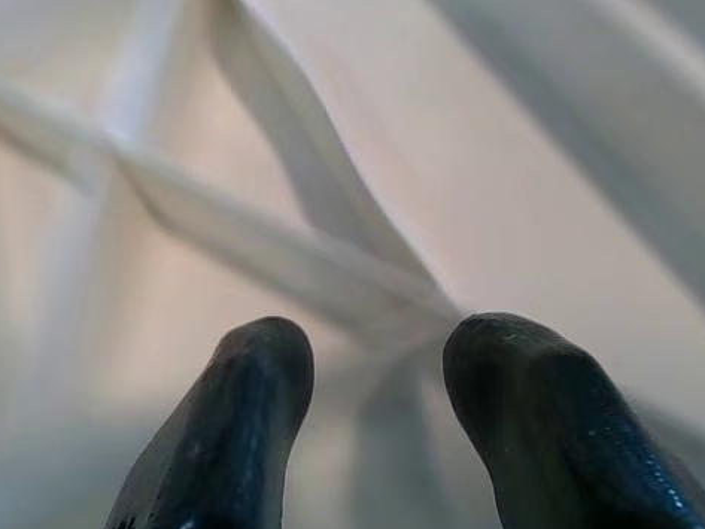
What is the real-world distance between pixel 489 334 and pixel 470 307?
0.088ft

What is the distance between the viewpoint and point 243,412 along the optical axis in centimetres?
6.7

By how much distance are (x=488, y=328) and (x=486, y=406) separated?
1.2 centimetres

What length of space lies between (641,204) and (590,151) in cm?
1.8

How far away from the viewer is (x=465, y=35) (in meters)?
0.167

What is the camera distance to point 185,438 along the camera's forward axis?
6.5 cm

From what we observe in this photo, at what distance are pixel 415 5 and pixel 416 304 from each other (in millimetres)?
99

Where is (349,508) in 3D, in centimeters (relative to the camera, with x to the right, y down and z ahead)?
(0.0, 4.1, 10.1)

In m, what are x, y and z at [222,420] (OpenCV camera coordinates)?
(-0.014, 0.017, 0.065)

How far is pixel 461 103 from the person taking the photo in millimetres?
155

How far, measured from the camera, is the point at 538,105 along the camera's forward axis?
150 mm

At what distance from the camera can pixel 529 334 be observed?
85mm

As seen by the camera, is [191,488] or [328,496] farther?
[328,496]

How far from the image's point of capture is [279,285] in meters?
0.129

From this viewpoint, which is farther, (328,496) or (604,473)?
(328,496)

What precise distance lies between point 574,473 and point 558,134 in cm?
10.1

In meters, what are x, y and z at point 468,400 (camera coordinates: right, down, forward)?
(0.018, 0.021, 0.091)

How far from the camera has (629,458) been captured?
0.060m

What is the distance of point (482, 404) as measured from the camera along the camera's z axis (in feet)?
0.283

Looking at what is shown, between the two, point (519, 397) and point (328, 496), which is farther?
point (328, 496)
